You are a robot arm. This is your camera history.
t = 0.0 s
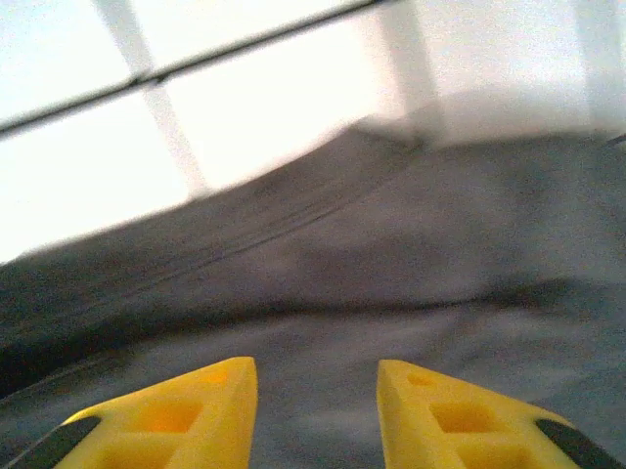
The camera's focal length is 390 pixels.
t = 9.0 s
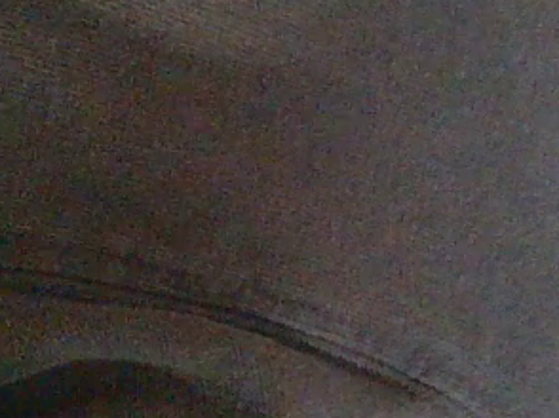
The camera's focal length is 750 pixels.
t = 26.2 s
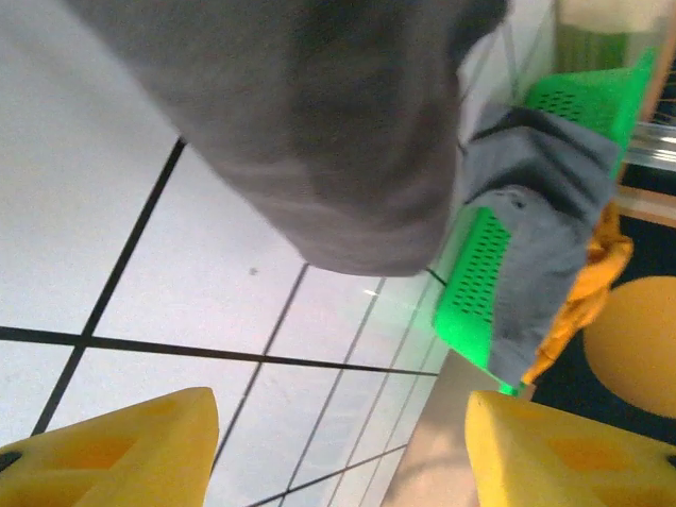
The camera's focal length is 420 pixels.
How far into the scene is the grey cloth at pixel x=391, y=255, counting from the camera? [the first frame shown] The depth is 17.5 cm.
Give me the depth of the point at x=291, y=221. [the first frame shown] Approximately 15.9 cm.
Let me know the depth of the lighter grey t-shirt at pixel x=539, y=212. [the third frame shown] I'd say 32.9 cm.
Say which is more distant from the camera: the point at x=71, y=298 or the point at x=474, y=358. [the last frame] I think the point at x=474, y=358.
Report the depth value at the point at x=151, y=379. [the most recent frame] 16.6 cm, roughly.
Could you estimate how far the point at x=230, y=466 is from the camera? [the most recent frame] Somewhere near 23.2 cm.
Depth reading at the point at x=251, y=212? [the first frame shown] 15.4 cm from the camera.
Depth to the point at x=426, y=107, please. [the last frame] It's roughly 12.2 cm from the lens.
